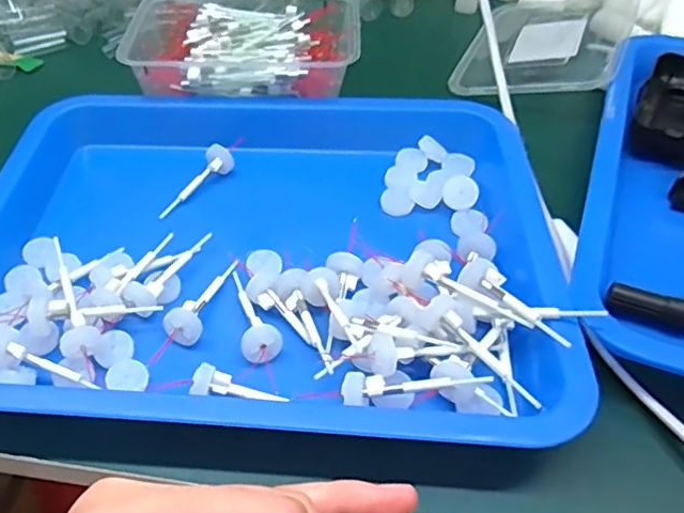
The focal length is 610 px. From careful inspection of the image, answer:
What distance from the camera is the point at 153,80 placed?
17.14 inches

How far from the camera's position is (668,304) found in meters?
0.343

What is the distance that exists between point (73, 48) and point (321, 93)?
25.8cm

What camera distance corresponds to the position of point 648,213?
418mm

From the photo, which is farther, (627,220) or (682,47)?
(682,47)

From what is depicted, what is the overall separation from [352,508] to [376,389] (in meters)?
0.124

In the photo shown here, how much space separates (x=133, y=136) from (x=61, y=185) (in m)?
0.067

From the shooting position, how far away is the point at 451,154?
43.8 centimetres

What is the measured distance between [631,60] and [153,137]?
35.5 centimetres

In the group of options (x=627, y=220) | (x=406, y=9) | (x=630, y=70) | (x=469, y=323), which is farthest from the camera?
(x=406, y=9)

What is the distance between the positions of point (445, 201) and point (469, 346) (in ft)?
0.400

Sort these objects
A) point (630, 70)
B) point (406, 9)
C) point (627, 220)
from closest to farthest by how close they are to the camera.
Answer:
point (627, 220) < point (630, 70) < point (406, 9)

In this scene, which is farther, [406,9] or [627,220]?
[406,9]

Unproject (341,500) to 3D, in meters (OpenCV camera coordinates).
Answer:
(-0.001, 0.069, 0.172)

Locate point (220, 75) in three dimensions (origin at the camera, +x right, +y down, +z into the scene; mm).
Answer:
(-89, -129, 439)

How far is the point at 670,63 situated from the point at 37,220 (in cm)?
47.3

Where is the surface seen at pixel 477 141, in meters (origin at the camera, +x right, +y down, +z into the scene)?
(0.087, -0.076, 0.434)

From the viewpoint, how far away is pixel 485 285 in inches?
12.87

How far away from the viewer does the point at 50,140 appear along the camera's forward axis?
40.9cm

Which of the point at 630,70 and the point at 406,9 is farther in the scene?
the point at 406,9

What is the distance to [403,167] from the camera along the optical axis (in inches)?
16.90

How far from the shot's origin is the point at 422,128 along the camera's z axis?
0.439 m

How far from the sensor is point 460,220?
391 millimetres
